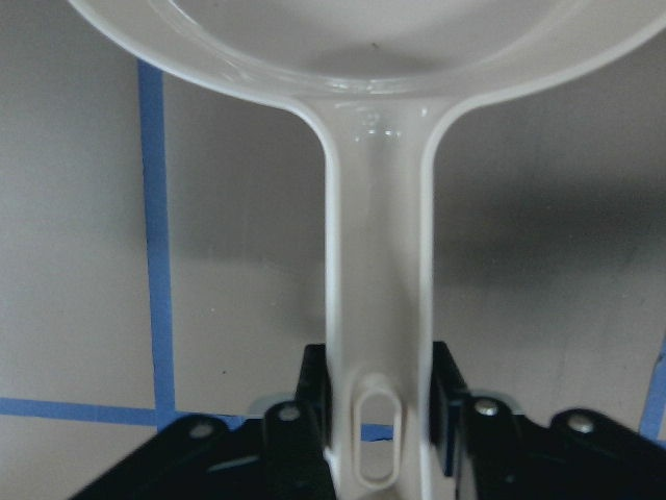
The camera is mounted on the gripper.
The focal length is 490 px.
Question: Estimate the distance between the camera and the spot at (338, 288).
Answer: about 156 mm

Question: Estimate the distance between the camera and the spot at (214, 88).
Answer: about 165 mm

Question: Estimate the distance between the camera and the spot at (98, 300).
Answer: about 224 mm

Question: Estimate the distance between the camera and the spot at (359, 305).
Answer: about 157 mm

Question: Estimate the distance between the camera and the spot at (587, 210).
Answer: about 209 mm

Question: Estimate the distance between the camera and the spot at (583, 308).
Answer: about 221 mm

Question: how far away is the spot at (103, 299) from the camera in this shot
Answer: about 224 mm

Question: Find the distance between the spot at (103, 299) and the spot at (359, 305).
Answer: about 133 mm

